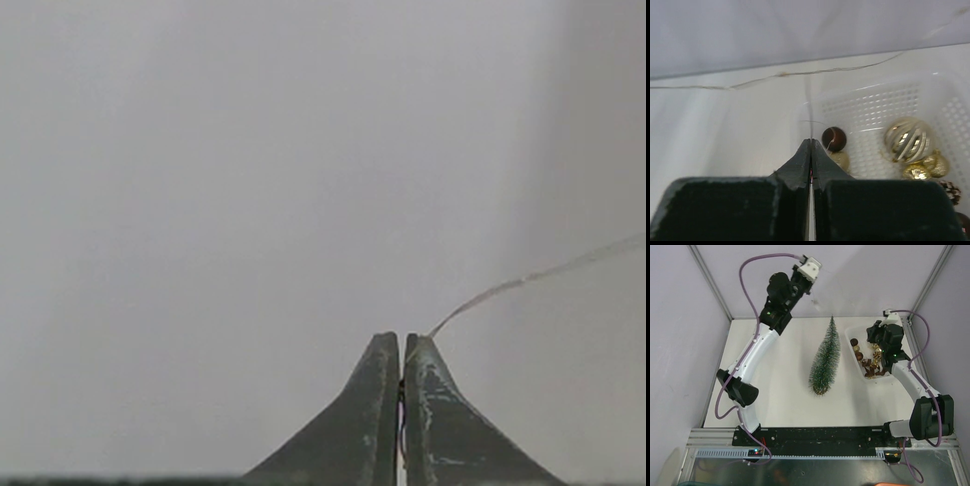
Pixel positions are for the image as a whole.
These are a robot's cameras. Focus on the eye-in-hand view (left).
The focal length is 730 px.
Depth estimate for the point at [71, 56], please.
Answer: roughly 38.6 cm
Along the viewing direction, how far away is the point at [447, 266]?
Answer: roughly 49.4 cm
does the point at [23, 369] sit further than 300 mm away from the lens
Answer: yep
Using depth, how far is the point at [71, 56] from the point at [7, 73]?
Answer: roughly 3.1 cm
